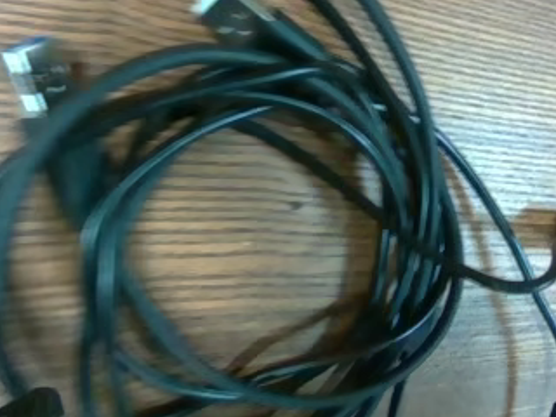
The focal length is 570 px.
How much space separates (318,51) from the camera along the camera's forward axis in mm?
141

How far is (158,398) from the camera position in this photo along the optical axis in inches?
5.85

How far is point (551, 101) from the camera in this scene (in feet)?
0.614

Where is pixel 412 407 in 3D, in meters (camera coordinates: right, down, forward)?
(0.046, 0.068, 0.187)

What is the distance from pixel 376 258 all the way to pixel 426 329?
3.1cm

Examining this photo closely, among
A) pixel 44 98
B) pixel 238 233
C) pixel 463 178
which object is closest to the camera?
pixel 44 98

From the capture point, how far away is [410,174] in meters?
0.160

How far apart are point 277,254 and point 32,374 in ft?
0.219

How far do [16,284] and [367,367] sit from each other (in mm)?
98

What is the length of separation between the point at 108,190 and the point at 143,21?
39mm

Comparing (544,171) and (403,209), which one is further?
(544,171)

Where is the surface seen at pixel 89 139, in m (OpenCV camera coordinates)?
(-0.040, -0.015, 0.124)

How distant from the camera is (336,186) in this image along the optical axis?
0.157 m

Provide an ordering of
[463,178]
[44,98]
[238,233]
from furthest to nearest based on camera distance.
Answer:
[463,178] → [238,233] → [44,98]

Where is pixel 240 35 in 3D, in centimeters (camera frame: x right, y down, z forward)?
(-0.9, -4.1, 13.7)

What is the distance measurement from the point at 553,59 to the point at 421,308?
95 millimetres

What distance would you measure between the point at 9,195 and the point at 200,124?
0.043m

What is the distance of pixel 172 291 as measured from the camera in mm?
145

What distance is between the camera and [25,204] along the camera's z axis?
5.04 inches

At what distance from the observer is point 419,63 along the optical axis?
0.535 feet

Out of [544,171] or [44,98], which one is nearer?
[44,98]

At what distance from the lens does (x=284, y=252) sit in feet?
0.514

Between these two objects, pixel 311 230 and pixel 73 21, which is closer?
pixel 73 21
